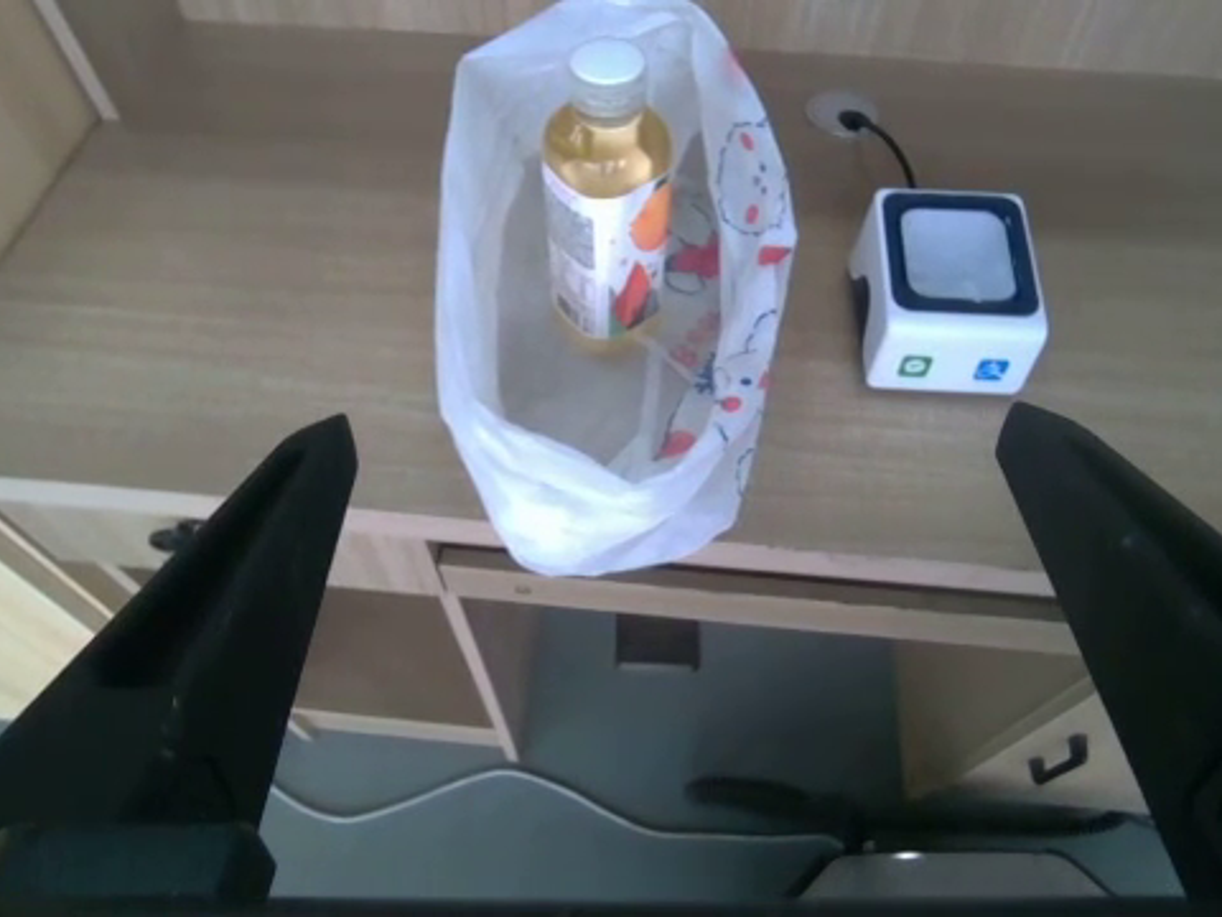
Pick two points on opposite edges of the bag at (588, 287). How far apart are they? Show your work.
Physical size ≈ 17.9 cm
Edges: (439, 287), (785, 287)
Size in the image = 785 - 439 = 346 px
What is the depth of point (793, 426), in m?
0.485
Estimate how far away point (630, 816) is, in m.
1.010
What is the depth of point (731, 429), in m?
0.403
